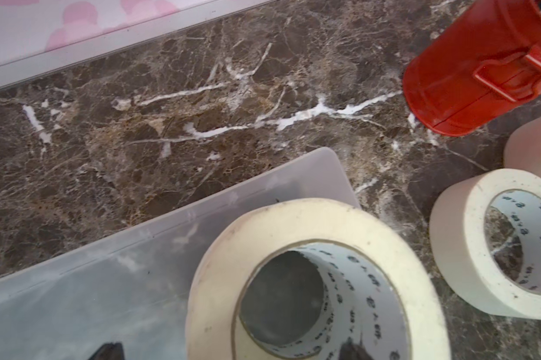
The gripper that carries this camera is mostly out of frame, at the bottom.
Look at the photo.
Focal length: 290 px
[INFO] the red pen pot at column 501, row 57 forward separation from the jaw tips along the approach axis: 16.9 cm
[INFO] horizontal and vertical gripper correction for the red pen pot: 19.7 cm right, 7.5 cm up
